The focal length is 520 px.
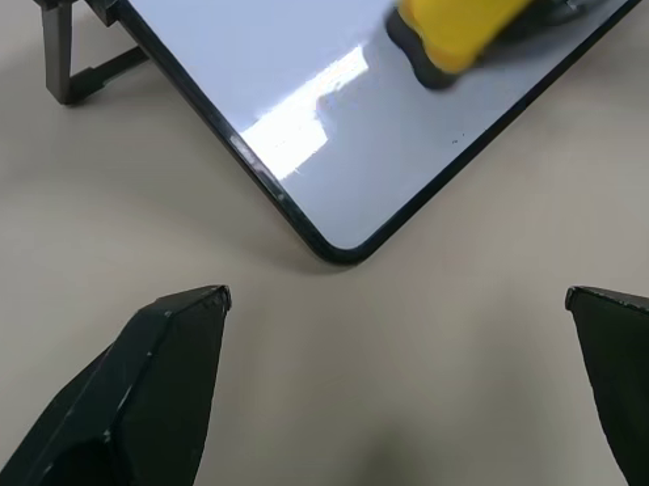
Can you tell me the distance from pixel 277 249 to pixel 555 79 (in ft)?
0.423

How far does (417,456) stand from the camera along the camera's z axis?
0.123 meters

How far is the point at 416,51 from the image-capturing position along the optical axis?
17.8cm

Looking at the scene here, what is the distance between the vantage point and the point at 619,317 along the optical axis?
82mm

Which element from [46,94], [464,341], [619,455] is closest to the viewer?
[619,455]

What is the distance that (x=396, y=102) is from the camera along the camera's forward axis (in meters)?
0.177

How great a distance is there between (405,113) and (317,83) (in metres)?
0.032

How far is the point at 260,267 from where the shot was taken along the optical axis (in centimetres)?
16.9

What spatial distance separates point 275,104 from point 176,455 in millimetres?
117

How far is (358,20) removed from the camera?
179 millimetres

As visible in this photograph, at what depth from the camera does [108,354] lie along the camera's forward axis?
69mm

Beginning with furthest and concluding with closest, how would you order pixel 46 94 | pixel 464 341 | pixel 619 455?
pixel 46 94, pixel 464 341, pixel 619 455

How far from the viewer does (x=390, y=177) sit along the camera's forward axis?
17.1cm

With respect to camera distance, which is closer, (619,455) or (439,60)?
(619,455)

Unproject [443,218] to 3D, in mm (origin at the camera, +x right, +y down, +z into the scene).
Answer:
(41, -8, 176)

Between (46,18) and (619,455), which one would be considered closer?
(619,455)

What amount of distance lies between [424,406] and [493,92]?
12.0 cm

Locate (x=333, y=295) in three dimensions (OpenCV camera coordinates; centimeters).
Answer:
(0.3, 1.6, 16.0)

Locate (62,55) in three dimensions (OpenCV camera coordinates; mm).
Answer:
(-91, -65, 187)

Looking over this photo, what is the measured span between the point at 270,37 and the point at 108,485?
0.142 meters

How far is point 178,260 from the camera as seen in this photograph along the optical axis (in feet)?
0.561
